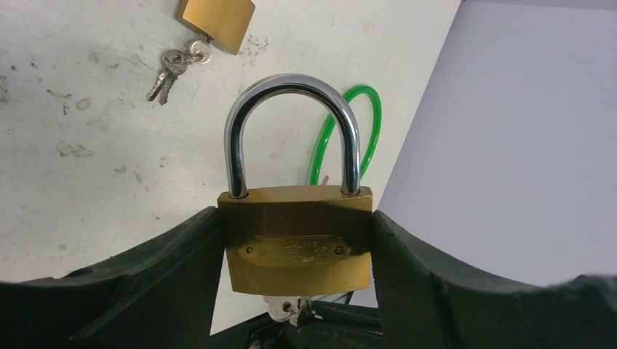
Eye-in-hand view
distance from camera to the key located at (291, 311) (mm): 186
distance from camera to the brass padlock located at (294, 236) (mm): 141
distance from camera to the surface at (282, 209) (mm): 136
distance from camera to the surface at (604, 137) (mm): 593
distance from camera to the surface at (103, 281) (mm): 62
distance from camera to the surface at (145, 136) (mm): 247
